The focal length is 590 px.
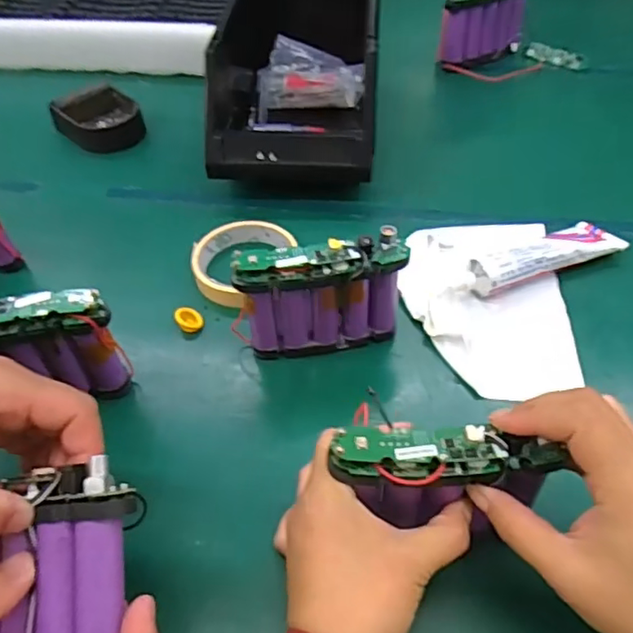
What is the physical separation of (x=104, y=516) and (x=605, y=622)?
0.225 metres

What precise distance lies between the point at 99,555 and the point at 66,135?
1.751ft

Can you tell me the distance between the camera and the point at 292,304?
406mm

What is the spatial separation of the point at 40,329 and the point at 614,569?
33.2 cm

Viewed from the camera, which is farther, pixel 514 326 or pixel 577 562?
pixel 514 326

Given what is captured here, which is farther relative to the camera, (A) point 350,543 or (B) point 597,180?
(B) point 597,180

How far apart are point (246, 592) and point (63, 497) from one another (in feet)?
0.404

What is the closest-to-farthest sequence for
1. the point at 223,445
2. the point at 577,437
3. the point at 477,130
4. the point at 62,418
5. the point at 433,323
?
the point at 577,437 → the point at 62,418 → the point at 223,445 → the point at 433,323 → the point at 477,130

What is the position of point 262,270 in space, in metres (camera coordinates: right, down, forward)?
(-0.035, -0.030, 0.379)

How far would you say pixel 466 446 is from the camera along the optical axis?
11.06 inches

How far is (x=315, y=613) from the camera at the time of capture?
26.3 centimetres

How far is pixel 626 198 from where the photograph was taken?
1.894 feet

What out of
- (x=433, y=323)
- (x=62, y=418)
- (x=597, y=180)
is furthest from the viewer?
(x=597, y=180)

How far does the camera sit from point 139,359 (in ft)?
1.468

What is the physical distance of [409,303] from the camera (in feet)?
1.514

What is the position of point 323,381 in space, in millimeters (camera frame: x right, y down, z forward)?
(5, 49, 442)

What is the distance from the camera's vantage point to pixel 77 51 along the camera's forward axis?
2.522ft

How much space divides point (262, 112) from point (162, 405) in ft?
1.162

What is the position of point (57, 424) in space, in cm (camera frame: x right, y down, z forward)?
(-12.9, 5.4, 29.2)

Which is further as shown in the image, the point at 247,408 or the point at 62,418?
the point at 247,408

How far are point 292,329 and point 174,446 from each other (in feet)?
0.376

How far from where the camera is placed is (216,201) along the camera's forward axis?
1.892ft

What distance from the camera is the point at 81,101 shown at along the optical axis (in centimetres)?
66.3
